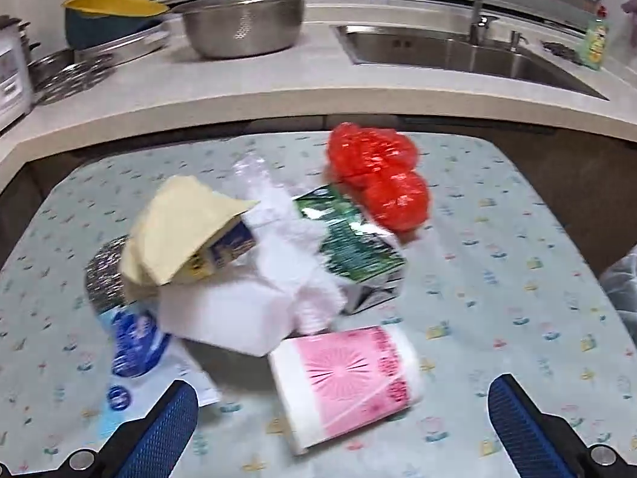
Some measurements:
- the pink-and-white paper cup at pixel x=348, y=385 est. width: 5.8 cm
- depth to the crumpled red plastic bag at pixel x=378, y=167: 34.2 cm
